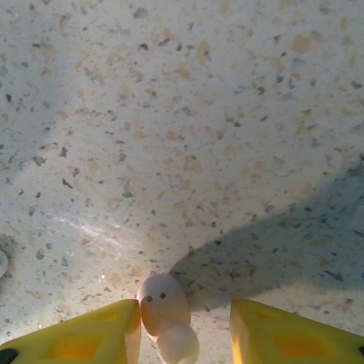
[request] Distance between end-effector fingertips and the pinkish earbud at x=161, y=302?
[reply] The gap is 0.8 centimetres.
